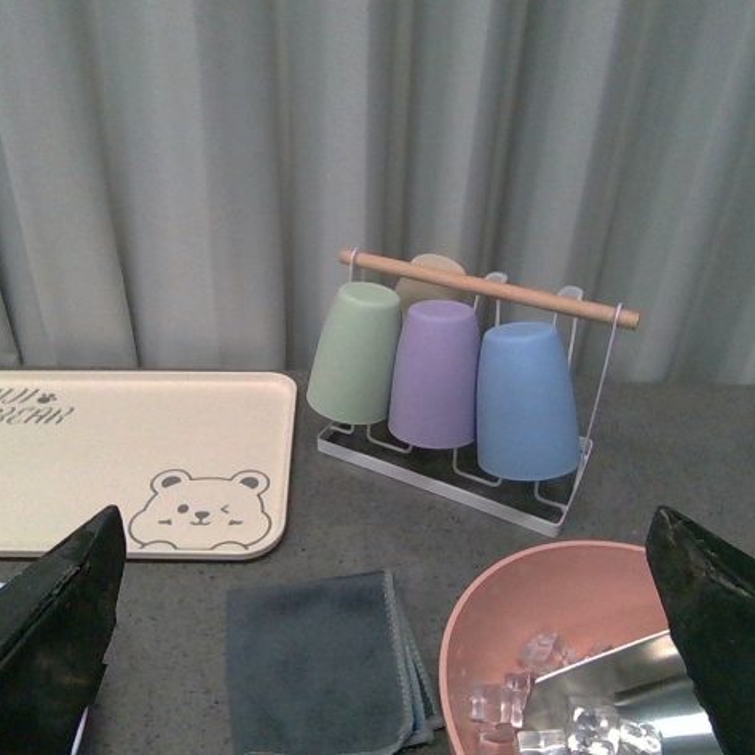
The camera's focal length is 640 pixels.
<question>How far is the grey cloth at pixel (329, 679) displaced sideways from the gripper fingers (centimeters)?</question>
<answer>0.4 left</answer>
<question>What horizontal-and-vertical displacement aligns the gripper with the pink bowl at pixel (585, 591) (centimeters)?</question>
<answer>14.9 right and 23.1 down</answer>
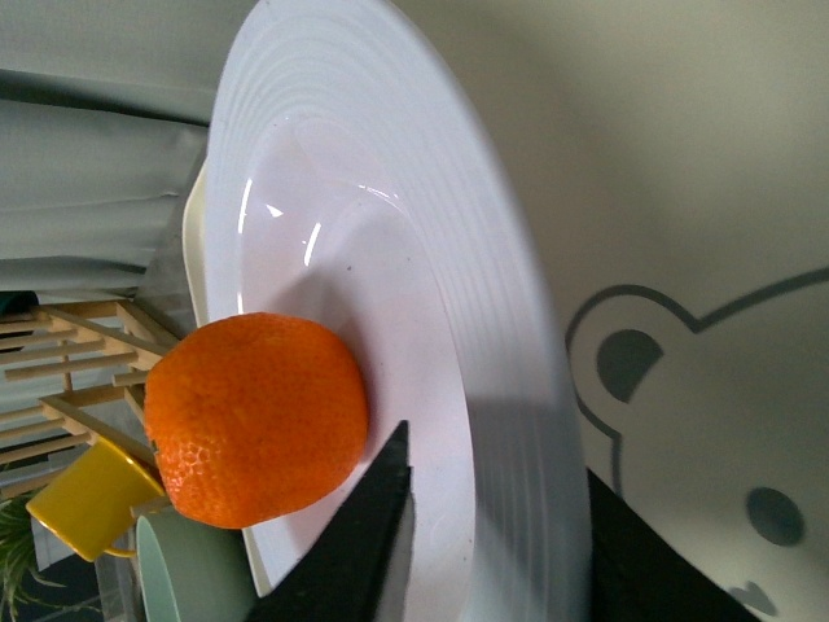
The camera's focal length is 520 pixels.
<question>How far is the orange at pixel (257, 408) displaced sideways from the gripper fingers (centimeters)?</question>
<answer>5.3 left</answer>
<question>What horizontal-and-vertical displacement aligns the gripper with the plate at pixel (360, 214) (centimeters)?</question>
<answer>2.6 left and 1.4 up</answer>
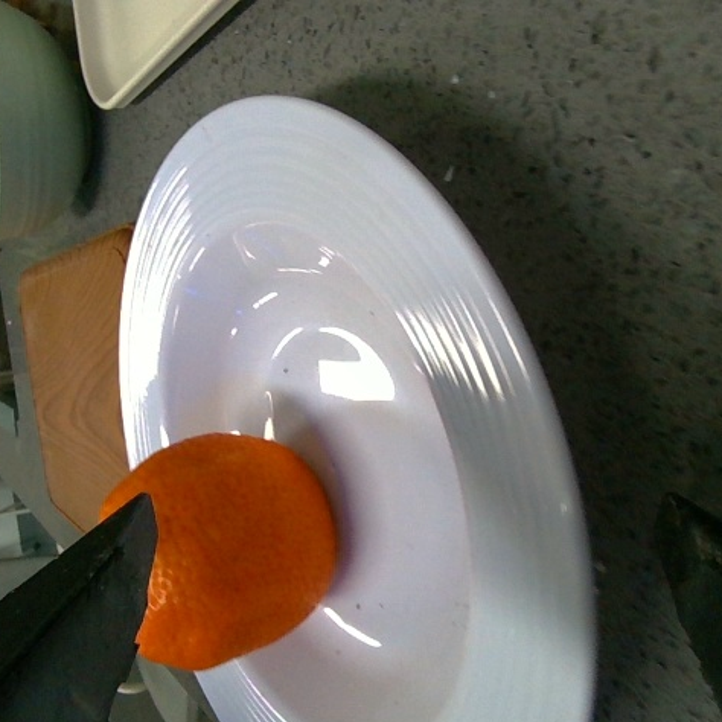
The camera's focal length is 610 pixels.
<question>How far is the orange at pixel (245, 529) displaced sideways from the gripper fingers (centimeters)?</question>
<answer>3.6 left</answer>
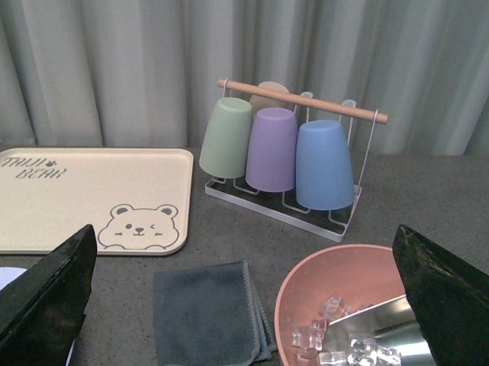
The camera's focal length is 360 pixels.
<question>How far is the grey cloth at pixel (210, 322) displaced sideways from the gripper fingers (centimeters)?</question>
<answer>0.6 left</answer>
